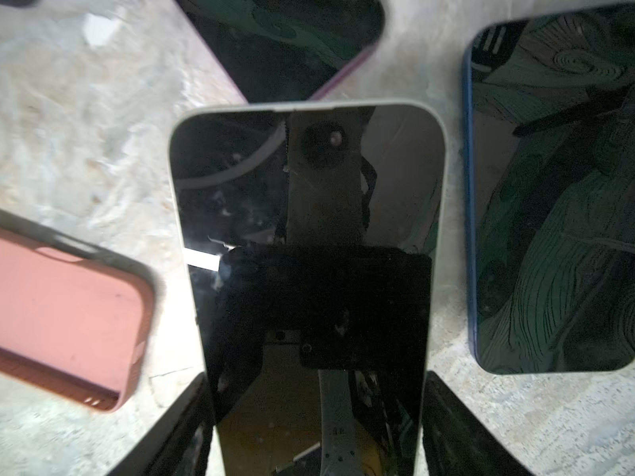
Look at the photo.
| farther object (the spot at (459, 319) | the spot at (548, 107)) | The spot at (459, 319) |
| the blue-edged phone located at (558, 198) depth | 0.117 meters |
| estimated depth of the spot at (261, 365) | 0.081 meters |
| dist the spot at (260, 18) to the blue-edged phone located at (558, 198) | 0.150 meters |
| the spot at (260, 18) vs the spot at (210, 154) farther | The spot at (260, 18) |
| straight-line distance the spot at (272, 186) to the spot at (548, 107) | 0.122 meters |
